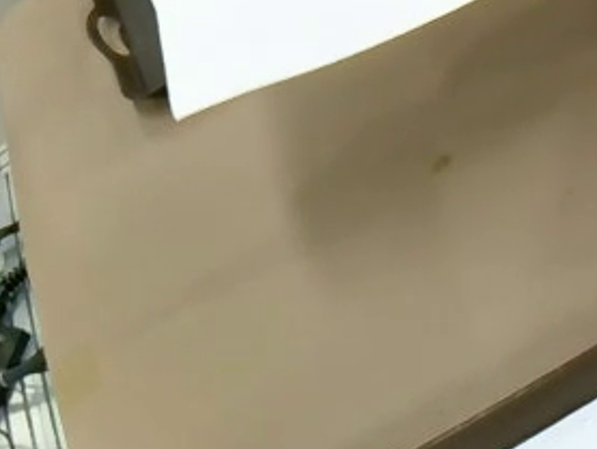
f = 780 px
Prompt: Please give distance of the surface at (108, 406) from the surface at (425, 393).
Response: 25.0 centimetres

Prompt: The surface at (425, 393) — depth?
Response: 48.6 centimetres

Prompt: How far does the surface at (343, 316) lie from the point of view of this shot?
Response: 54.0 centimetres

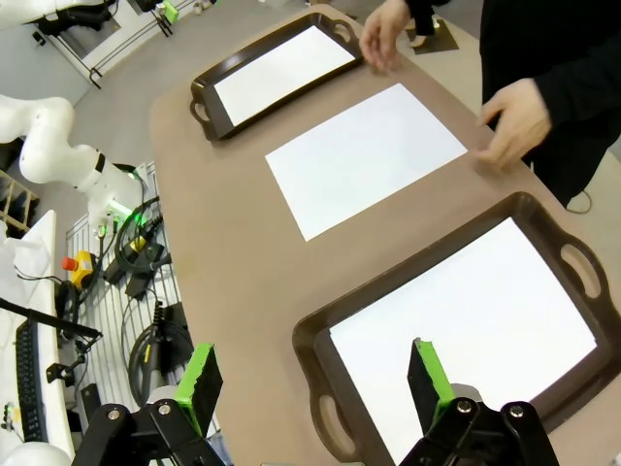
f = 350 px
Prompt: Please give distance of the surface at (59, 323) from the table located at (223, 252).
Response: 41.2 centimetres

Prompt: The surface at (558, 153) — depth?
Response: 62.3 centimetres

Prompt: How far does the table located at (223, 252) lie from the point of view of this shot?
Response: 58.5 centimetres

